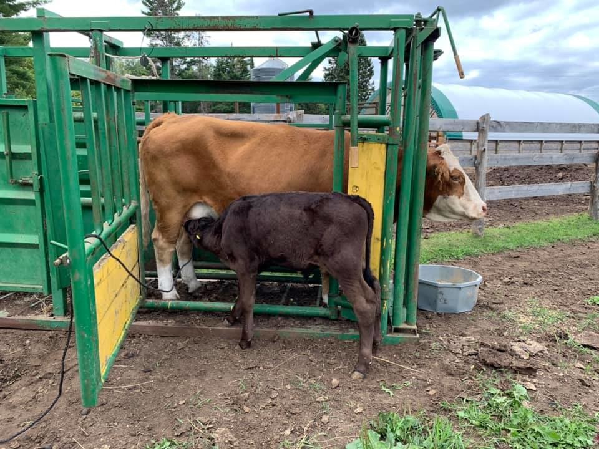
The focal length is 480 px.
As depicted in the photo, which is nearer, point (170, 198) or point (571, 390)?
point (571, 390)

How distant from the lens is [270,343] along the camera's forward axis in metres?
4.23

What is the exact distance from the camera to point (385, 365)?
3.87 m

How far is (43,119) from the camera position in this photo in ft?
13.2

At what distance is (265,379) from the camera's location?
3645mm

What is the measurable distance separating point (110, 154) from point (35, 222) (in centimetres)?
150

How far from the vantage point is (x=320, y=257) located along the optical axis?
3785 millimetres

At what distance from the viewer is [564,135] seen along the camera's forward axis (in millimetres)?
19719

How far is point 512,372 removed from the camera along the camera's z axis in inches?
146

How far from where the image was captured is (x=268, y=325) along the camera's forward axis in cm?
451

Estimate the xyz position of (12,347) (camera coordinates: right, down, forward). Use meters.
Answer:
(-2.47, 1.06, 4.14)

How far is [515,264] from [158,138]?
4.94 m

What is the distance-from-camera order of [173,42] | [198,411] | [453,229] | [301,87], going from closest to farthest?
[198,411] < [301,87] < [453,229] < [173,42]

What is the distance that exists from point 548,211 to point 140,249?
8986 millimetres

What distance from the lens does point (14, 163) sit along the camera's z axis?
4449 mm

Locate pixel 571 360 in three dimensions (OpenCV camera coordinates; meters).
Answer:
(2.23, 1.11, 3.94)

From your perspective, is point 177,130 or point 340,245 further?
point 177,130

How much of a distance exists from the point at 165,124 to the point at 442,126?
5.19 meters

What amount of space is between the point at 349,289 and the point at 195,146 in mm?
2030

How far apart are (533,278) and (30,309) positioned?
5.75 meters

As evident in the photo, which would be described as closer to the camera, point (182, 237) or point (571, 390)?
point (571, 390)

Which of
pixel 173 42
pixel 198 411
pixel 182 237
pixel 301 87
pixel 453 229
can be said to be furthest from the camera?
pixel 173 42

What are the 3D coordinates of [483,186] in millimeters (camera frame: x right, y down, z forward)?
(3103, -648, 8117)
